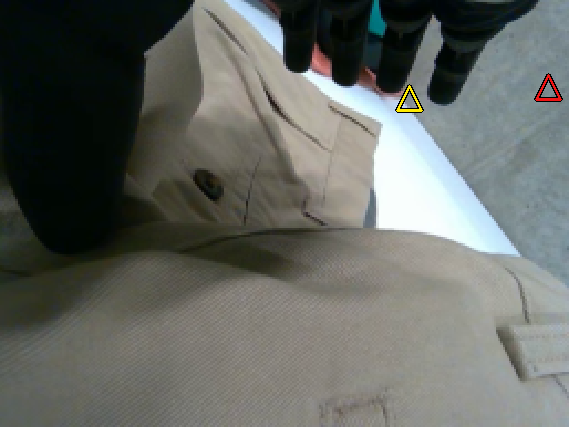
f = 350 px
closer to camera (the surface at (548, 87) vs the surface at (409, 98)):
surface at (548, 87)
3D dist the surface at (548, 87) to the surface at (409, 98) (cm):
25.1
